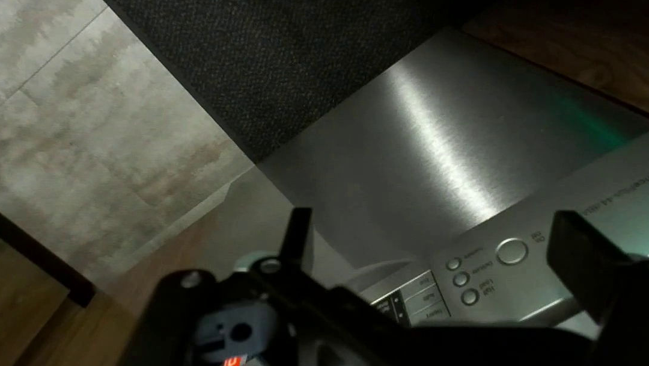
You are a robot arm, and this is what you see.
Is it the case that the surface at (633, 191) is closer to the camera than the surface at (306, 67)?
Yes
Camera-to-surface at (442, 21) range? A rough figure will do. Answer in a sentence.
In camera coordinates, the surface at (442, 21) has a depth of 96 centimeters.
Does the surface at (145, 217) appear deeper in the image than the surface at (516, 98)?
Yes
what depth is the surface at (269, 120) at
A rough figure will do. Answer in a sentence.
The picture puts the surface at (269, 120) at a depth of 106 centimeters.
Looking at this photo, what's the depth of the surface at (340, 280)? A rough figure will do. Answer in a sentence.
The distance from the camera to the surface at (340, 280) is 44 centimeters.
